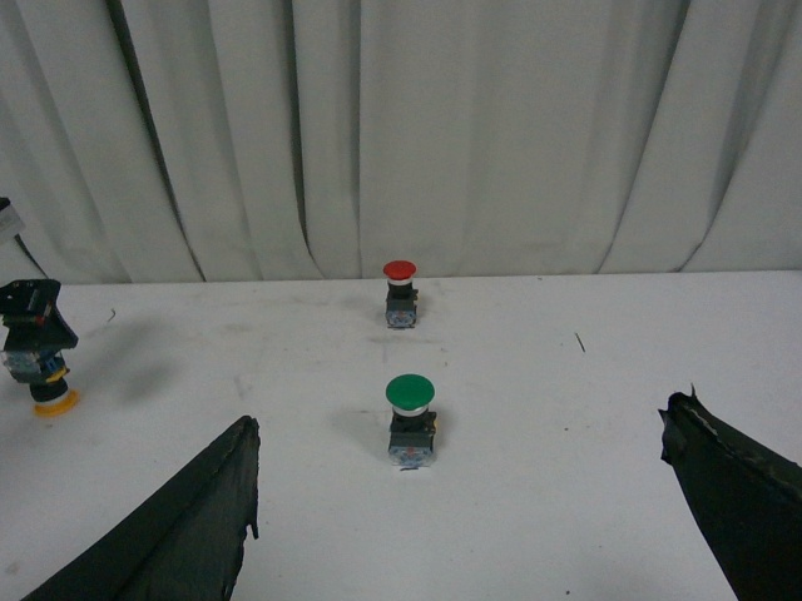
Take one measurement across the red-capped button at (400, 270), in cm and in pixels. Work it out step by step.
True size ≈ 3.6 cm
Opposite edges: (384, 270), (415, 270)
Size in pixels = 415 - 384 = 31 px
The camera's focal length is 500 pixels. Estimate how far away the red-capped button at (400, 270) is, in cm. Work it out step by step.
Depth = focal length * true size / size in pixels = 500 * 3.6 / 31 = 58.1 cm
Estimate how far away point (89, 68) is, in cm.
54.7
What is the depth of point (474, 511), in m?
0.384
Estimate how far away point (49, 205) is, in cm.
66.4
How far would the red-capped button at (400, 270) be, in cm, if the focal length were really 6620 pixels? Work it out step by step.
Depth = focal length * true size / size in pixels = 6620 * 3.6 / 31 = 768.8 cm
